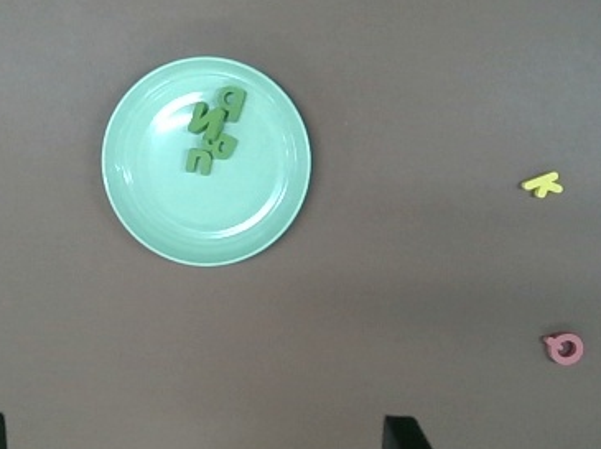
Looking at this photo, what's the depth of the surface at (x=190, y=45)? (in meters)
Looks like 0.609 meters.

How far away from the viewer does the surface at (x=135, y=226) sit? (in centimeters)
The depth is 61.2 centimeters.

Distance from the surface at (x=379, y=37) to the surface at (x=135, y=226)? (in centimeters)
It comes to 29.9 centimeters.

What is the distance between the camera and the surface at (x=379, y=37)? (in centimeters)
Approximately 62.1 centimeters.

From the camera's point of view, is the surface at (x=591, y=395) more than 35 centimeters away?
yes

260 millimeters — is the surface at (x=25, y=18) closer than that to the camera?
no

